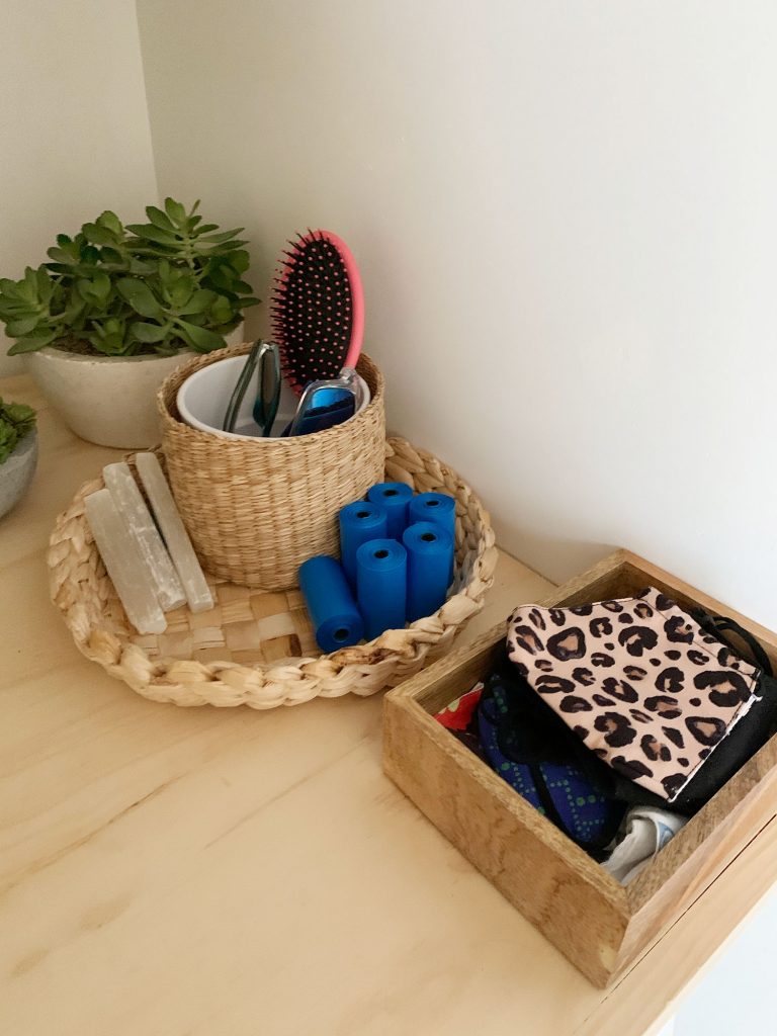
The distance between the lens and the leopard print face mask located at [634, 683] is 715 millimeters.
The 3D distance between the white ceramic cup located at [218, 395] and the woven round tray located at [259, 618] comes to 178 millimeters.
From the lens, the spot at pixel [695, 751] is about 675 millimeters away.
